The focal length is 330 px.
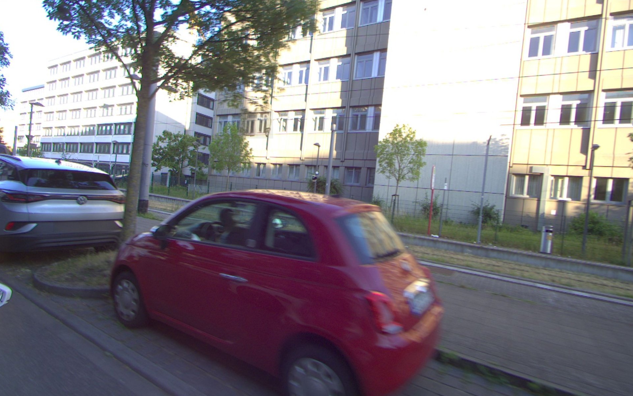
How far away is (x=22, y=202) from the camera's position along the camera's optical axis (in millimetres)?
4622

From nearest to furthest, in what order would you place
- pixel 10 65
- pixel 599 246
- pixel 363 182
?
pixel 10 65, pixel 599 246, pixel 363 182

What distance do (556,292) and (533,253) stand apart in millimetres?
8318

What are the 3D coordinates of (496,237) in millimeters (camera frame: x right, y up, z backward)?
(8756, -1849, -15781)

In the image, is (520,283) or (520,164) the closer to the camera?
(520,283)

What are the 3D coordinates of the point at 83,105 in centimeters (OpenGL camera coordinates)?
(-4369, 1667, -6198)

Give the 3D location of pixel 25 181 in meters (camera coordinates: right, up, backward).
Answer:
(-4.17, 0.22, -4.70)

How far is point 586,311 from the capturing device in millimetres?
5196

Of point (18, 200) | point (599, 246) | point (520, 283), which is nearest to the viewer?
point (18, 200)

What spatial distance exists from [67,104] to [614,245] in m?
83.7

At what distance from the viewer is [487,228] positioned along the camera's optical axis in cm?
1691

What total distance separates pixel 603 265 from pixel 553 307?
9.34 metres

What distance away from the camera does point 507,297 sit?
5584 mm

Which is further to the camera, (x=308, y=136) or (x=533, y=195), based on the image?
(x=308, y=136)

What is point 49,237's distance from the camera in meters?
4.76

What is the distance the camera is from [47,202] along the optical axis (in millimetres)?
4789

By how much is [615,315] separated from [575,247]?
12.2 m

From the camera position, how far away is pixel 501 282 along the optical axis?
6682 millimetres

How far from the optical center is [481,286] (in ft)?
20.2

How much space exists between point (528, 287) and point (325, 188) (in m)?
20.0

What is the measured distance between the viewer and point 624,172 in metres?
19.7

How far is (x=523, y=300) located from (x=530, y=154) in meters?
20.7

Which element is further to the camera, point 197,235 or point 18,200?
point 18,200
